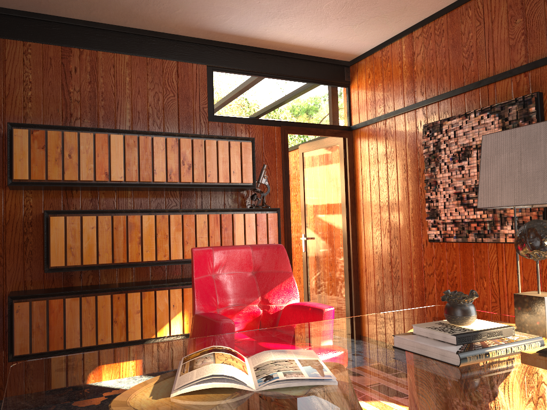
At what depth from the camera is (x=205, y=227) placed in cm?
339

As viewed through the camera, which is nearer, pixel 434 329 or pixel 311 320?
pixel 434 329

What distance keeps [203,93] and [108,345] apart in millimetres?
2001

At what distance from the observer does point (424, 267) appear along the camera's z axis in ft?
11.8

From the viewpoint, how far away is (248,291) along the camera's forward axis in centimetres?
267

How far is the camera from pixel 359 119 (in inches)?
170

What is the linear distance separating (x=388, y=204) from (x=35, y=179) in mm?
2643

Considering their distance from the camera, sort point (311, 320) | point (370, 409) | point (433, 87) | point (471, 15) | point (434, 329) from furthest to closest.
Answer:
1. point (433, 87)
2. point (471, 15)
3. point (311, 320)
4. point (434, 329)
5. point (370, 409)

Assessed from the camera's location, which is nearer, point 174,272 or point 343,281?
point 174,272

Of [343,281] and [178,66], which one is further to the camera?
[343,281]

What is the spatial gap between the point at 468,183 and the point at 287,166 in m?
1.51

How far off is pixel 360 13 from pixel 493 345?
2706mm

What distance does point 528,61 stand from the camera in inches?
111

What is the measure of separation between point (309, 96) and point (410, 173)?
117 centimetres

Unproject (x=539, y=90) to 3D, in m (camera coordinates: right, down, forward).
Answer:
(1.55, -0.67, 2.76)

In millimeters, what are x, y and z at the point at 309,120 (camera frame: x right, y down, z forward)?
(317, -756, 4230)

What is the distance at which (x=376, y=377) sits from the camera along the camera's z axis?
1269mm

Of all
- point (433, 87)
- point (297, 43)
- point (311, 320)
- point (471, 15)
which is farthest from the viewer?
point (297, 43)

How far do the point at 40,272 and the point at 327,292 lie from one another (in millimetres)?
2558

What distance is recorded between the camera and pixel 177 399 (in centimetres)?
115

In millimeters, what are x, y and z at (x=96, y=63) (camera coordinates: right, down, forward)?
(-1282, -1027, 3430)

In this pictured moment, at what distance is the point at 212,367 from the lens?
124 centimetres

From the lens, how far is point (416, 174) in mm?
3655
